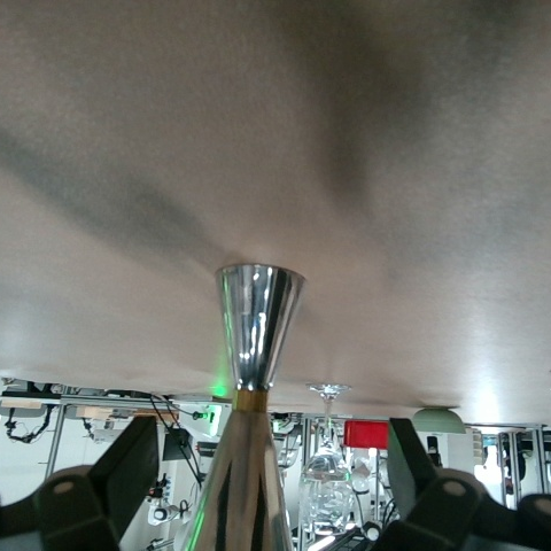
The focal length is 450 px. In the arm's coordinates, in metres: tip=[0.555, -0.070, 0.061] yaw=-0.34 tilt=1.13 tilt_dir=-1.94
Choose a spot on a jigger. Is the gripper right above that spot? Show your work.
Jigger: at (255, 346)
Spot straight below the gripper: (271, 448)
Gap right in the picture ≈ -0.010 m
Gap up in the picture ≈ -0.006 m (as if seen from straight overhead; perspective puts the point's pixel above the landing spot)
Picture right, in the arm's axes = (cos(yaw), sin(yaw)) = (cos(-0.34), sin(-0.34)) = (0.943, -0.333)
Picture up, in the arm's axes = (-sin(yaw), cos(yaw)) = (0.333, 0.943)
Move = gap right * picture right + gap up * picture up = -0.010 * (0.943, -0.333) + (-0.006) * (0.333, 0.943) = (-0.011, -0.002) m
Target = tip + move = (0.555, -0.070) + (-0.011, -0.002) = (0.544, -0.072) m
Length of the move = sqrt((-0.011)^2 + (-0.002)^2) = 0.011 m
Lined up (within 0.02 m)? 0.011 < 0.02, so yes
